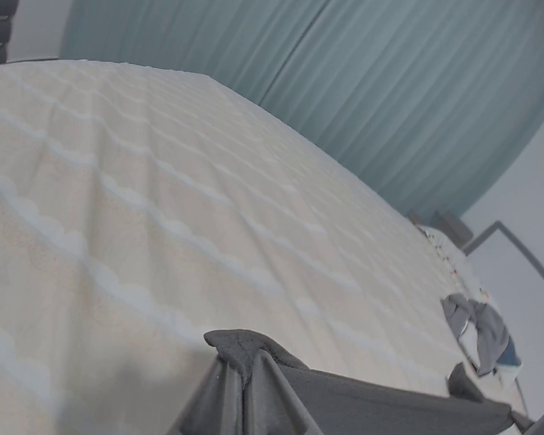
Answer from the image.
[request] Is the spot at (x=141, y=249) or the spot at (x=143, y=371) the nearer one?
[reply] Looks like the spot at (x=143, y=371).
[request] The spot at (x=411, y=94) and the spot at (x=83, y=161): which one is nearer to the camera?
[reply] The closer one is the spot at (x=83, y=161).
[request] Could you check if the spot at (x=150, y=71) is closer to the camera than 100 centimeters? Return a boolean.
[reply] True
